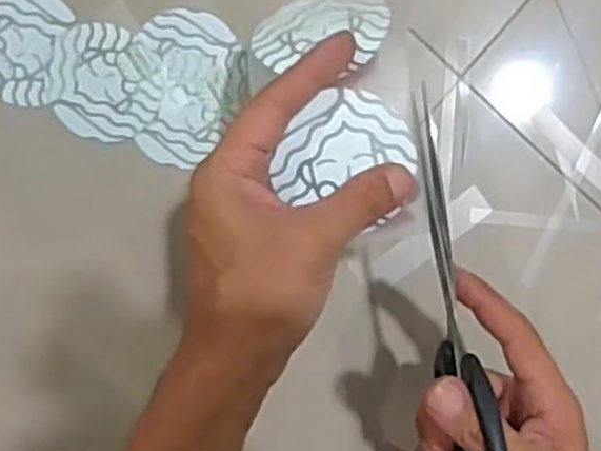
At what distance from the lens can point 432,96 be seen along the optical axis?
0.485m

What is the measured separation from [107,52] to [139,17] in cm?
2.8

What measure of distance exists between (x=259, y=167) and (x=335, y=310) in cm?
17.4

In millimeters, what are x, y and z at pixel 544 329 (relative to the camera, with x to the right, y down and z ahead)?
(163, 69, 494)

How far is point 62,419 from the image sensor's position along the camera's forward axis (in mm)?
513

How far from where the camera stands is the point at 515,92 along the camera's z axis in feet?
1.599

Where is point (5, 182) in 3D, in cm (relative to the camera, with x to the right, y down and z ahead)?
(-17.3, -2.3, 50.9)

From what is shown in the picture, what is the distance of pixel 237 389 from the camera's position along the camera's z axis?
0.337 meters

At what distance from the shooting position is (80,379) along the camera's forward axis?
513 mm

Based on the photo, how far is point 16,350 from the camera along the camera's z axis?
1.668 feet

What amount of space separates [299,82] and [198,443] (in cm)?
16.4

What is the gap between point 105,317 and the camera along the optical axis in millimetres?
514

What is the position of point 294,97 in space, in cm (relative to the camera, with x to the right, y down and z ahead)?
(0.0, -5.7, 36.1)

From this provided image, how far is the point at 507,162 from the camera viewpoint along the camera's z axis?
49.0 cm

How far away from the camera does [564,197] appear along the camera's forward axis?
0.487 meters

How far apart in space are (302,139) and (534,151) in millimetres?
186

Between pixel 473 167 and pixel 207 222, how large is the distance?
0.694ft
